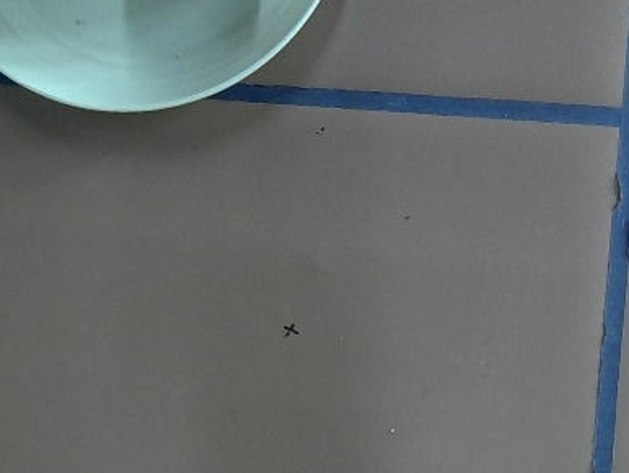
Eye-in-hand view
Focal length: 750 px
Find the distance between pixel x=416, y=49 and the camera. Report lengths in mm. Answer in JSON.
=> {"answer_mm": 402}
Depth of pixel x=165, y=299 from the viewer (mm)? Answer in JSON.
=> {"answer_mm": 411}
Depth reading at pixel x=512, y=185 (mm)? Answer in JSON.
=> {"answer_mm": 391}
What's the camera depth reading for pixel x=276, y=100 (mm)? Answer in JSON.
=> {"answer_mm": 410}
